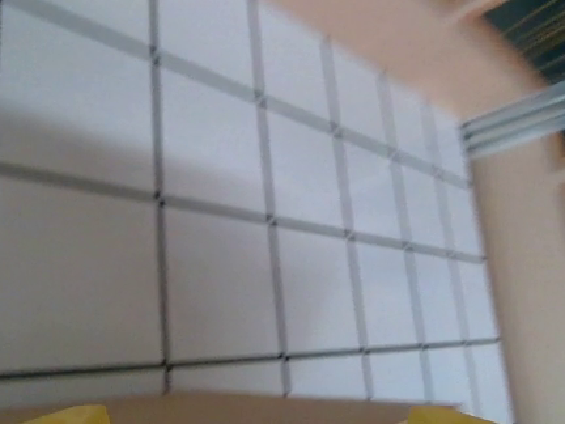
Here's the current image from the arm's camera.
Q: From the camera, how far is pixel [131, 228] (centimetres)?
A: 29.5
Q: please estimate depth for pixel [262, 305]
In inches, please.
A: 14.1
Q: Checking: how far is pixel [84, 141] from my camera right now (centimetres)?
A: 28.7
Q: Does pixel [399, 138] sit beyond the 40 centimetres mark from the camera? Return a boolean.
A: true
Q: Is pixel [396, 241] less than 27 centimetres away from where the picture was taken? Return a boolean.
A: false
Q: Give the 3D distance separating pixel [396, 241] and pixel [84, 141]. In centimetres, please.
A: 33.0
